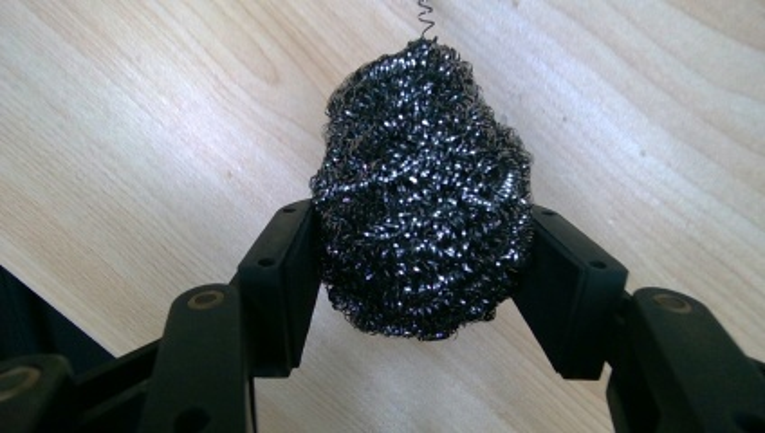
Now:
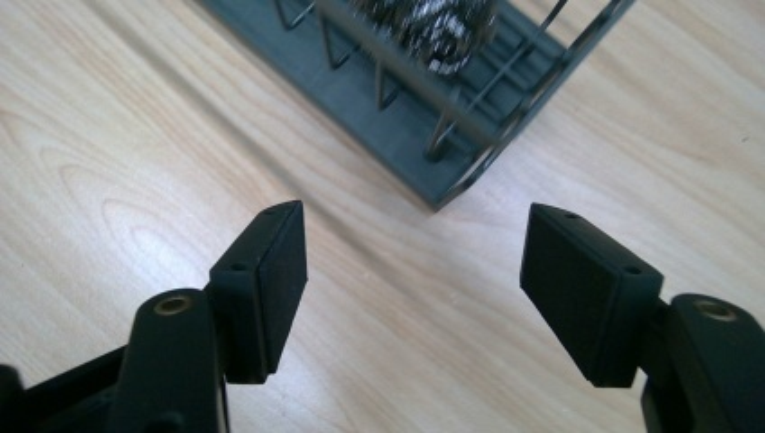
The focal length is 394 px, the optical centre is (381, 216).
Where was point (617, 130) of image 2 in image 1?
out of view
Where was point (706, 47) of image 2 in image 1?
out of view
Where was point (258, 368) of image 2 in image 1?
on the gripper
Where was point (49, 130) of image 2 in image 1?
out of view
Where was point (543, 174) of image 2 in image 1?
out of view
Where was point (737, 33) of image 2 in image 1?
out of view
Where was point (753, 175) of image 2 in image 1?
out of view
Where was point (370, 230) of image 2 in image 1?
out of view
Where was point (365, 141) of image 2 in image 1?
out of view
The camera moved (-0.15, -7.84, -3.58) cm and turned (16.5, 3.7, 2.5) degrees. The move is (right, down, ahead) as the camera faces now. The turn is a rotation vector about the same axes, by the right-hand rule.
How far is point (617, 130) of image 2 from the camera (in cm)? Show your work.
Match in image 1: out of view, so can't triangulate
Estimated depth ≈ 21.6 cm
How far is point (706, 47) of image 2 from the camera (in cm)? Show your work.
Match in image 1: out of view, so can't triangulate
Estimated depth ≈ 22.6 cm
